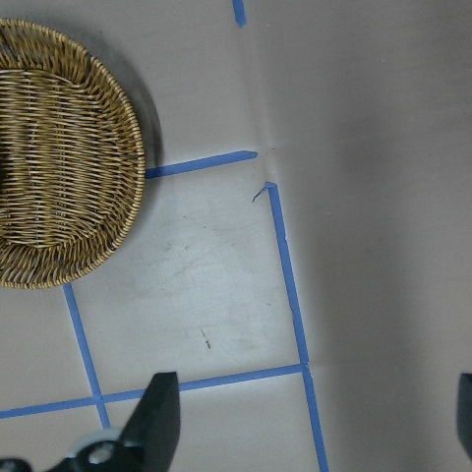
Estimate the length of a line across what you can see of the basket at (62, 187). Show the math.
Physical size ≈ 24.2 cm
Opposite edges: (49, 29), (49, 286)
Size in the image = 286 - 29 = 257 px
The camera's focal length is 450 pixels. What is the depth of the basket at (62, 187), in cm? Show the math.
Depth = focal length × physical size / size in the image = 450 × 24.2 / 257 = 42.4 cm
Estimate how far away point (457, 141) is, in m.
0.446
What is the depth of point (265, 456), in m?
0.512
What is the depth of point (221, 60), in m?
0.437
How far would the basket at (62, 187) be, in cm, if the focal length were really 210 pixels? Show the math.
Depth = focal length × physical size / size in the image = 210 × 24.2 / 257 = 19.8 cm
